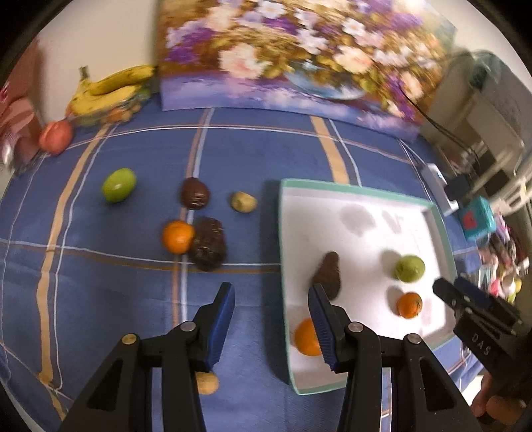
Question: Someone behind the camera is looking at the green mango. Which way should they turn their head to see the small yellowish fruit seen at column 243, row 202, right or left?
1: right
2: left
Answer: 2

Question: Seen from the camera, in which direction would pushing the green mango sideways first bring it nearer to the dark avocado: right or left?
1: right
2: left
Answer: 2

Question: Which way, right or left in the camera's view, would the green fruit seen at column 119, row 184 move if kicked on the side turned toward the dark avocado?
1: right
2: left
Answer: 2

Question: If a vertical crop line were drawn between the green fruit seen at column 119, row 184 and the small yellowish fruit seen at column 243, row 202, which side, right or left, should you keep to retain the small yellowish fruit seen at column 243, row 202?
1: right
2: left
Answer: 1

